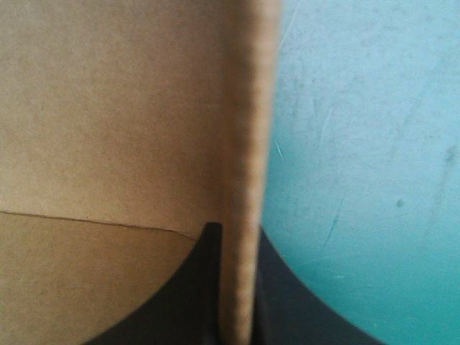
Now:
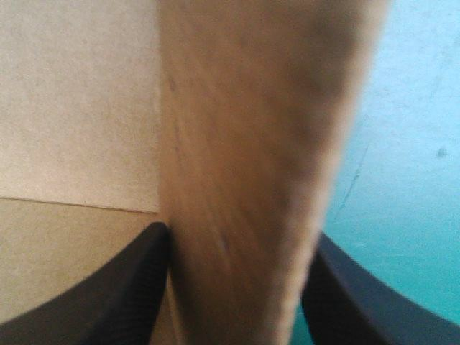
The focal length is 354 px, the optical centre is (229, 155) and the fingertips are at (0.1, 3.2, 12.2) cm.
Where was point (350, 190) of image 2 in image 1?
[331, 231]
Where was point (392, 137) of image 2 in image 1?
[362, 190]
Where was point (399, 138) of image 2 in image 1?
[368, 191]
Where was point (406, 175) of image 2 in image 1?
[374, 220]
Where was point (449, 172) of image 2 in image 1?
[406, 218]
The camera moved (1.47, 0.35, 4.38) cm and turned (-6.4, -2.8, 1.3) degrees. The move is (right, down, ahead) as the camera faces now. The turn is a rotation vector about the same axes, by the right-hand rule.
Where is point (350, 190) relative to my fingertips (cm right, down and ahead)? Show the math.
Same point in image 1: (331, 231)
Lens distortion: small
Corrected for the turn = (331, 231) rotated by (6.4, 2.8, -1.3) degrees = (349, 189)
Disparity in x = 349 - 350 = -1 px, too small to triangulate
Depth by eye ≈ 16.8 cm
Right of the camera = (x - centre x) · depth / focal length = (350 - 229) · 16.8 / 354 = 5.7 cm
Down from the camera = (y - centre y) · depth / focal length = (190 - 155) · 16.8 / 354 = 1.7 cm
From the fingertips = (right, down, depth) - fingertips = (5.7, 1.7, 16.8) - (0.1, 3.2, 12.2) = (5.6, -1.5, 4.6) cm
Between the fingers? no
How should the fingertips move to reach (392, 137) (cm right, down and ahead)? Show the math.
Same point in image 1: (362, 190)
Lens distortion: small
Corrected for the turn = (362, 190) rotated by (6.4, 2.8, -1.3) degrees = (382, 147)
Disparity in x = 382 - 392 = -10 px
Pixels from centre = 382 - 229 = 153 px
Depth = (focal length · move right - pixels from centre · move ahead) / disparity = (354 · 1.47 - 153 · 4.38) / (-10) = (520.38 - 670.14) / (-10) = -149.76 / (-10) = 15.0 cm
Right of the camera = (x - centre x) · depth / focal length = (392 - 229) · 15.0 / 354 = 6.9 cm
Down from the camera = (y - centre y) · depth / focal length = (137 - 155) · 15.0 / 354 = -0.8 cm
From the fingertips = (right, down, depth) - fingertips = (6.9, -0.8, 15.0) - (0.1, 3.2, 12.2) = (6.8, -4.0, 2.8) cm
Between the fingers? no
